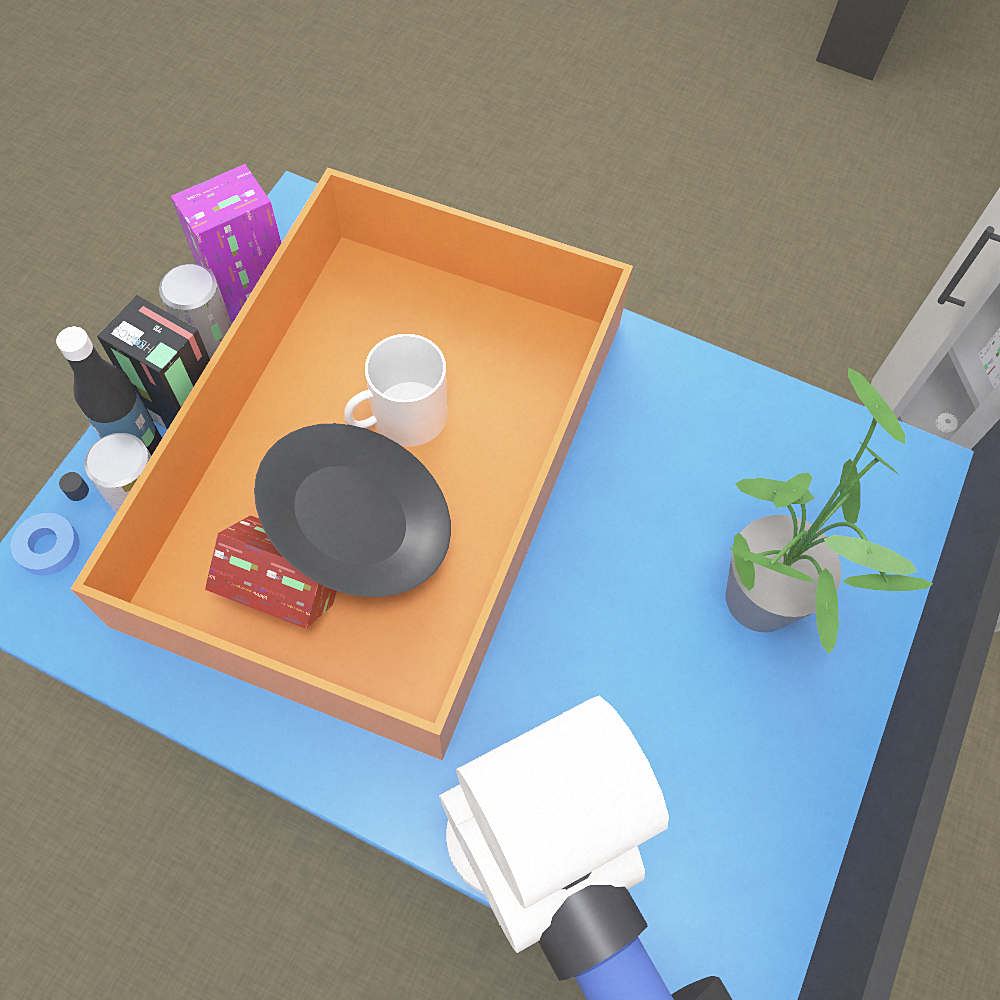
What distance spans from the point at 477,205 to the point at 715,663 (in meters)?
1.389

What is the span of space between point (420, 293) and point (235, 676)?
0.546 meters

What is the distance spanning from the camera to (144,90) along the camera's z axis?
233.5 cm

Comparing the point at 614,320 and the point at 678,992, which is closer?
the point at 678,992

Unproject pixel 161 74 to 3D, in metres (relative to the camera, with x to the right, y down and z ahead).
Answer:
(-0.781, -0.982, 2.358)

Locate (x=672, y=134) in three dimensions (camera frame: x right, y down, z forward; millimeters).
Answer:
(392, -831, 2322)

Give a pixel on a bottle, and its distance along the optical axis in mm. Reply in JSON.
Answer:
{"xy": [105, 391], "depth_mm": 1077}

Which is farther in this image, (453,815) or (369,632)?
(369,632)

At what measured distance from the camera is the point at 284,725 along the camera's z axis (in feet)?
3.578

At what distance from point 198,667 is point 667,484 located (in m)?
0.578

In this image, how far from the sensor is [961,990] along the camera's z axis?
1.575 metres

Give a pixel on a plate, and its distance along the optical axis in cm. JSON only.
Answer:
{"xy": [352, 510], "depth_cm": 113.0}

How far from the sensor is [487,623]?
40.81 inches

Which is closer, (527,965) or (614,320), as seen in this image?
(614,320)

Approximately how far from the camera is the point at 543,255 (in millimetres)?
1248

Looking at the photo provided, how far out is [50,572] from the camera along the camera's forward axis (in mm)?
1152

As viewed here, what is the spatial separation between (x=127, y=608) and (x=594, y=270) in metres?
0.658

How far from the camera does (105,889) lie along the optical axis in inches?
63.10

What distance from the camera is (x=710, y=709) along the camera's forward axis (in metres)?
1.111
